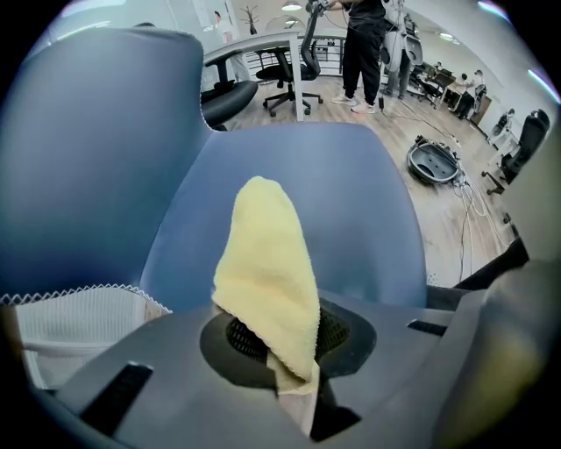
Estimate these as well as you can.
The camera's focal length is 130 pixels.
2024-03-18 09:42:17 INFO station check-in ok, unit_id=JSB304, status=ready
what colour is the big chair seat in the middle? blue
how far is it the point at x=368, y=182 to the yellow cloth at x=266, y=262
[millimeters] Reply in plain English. The segment joining the point at x=368, y=182 and the yellow cloth at x=266, y=262 has a length of 168 mm.
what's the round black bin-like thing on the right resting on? the wooden floor
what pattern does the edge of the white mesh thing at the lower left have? a zigzag edge
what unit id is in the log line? JSB304
